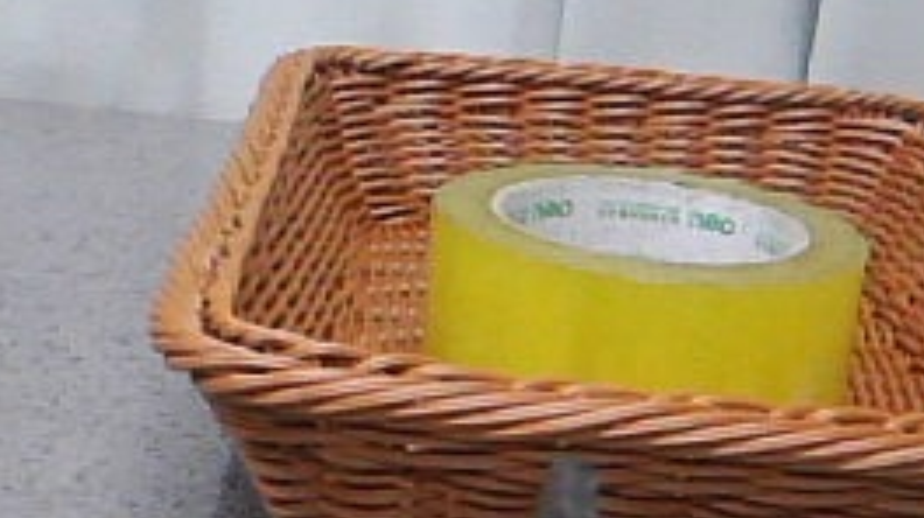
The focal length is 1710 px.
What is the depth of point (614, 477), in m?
0.307
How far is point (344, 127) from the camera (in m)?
0.593
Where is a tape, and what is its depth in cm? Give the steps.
Pixel: (645, 278)
Endpoints: (431, 254), (855, 302)
Span in pixels = √((855 - 431)² + (302 - 254)²) = 427 px
Real span ≈ 10.3 cm
Depth = focal length × real span / span in pixels = 1710 × 10.3 / 427 = 41.2 cm
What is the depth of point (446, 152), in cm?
60.9
